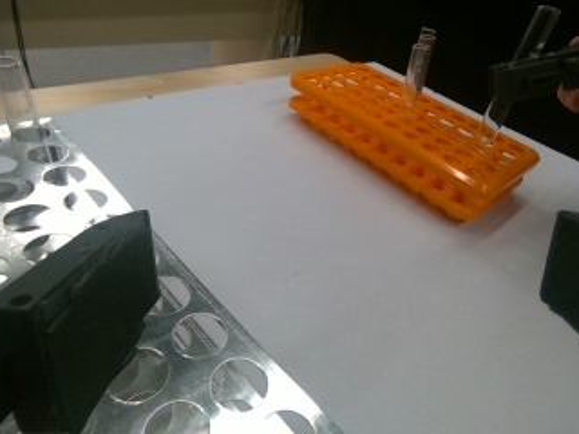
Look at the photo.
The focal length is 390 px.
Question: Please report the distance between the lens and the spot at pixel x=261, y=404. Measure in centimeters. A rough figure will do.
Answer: 13 centimeters

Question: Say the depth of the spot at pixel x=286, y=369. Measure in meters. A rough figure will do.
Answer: 0.21 meters

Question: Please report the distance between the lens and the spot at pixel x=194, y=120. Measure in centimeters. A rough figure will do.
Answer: 41 centimeters

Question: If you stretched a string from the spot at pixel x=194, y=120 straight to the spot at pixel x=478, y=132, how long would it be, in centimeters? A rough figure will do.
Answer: 29 centimeters

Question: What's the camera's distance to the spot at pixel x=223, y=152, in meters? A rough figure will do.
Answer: 0.37 meters

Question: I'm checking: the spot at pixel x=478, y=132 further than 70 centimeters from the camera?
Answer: no

